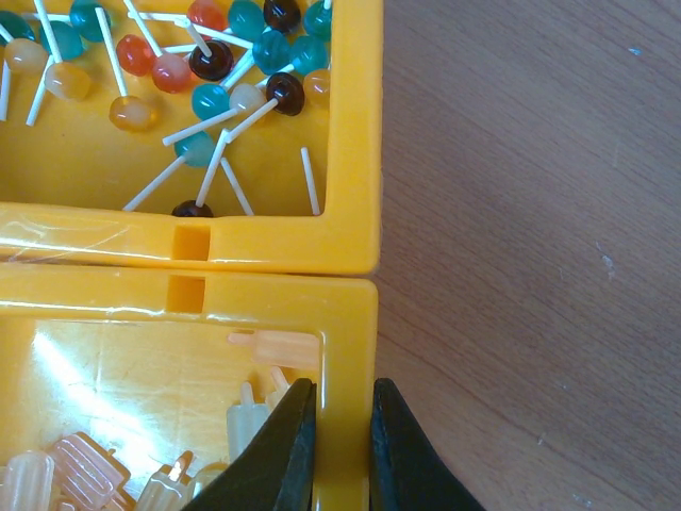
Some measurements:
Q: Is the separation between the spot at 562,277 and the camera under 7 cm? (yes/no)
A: no
